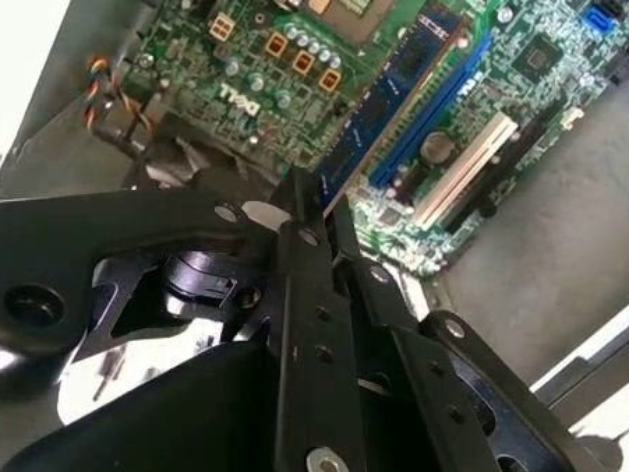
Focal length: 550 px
Query: Can you estimate how far the green motherboard @ (267, 56) is from the spot at pixel (589, 169)?
Result: 7.7 inches
Query: Please determine whether the green motherboard @ (267, 56) is closer to the camera than the ram @ (398, 84). (Y/N)
Result: N
Query: If I'm looking through this camera, how far away is the spot at pixel (260, 453)?
Result: 2.7 inches
Query: Between the spot at pixel (260, 453) and the ram @ (398, 84), how far is it?
Result: 3.7 inches
Query: Quick one: the spot at pixel (347, 266) nearer the lens than the spot at pixel (589, 169)? (Y/N)
Result: Y
Query: Are the camera and the spot at pixel (62, 358) separated by more than 2 inches? (Y/N)
Result: Y
Query: Compute the depth difference, the spot at pixel (211, 113) minus the spot at pixel (398, 85).
Result: 7.8 inches
Query: Quick one: depth of the spot at pixel (338, 94)?
Result: 13.0 inches
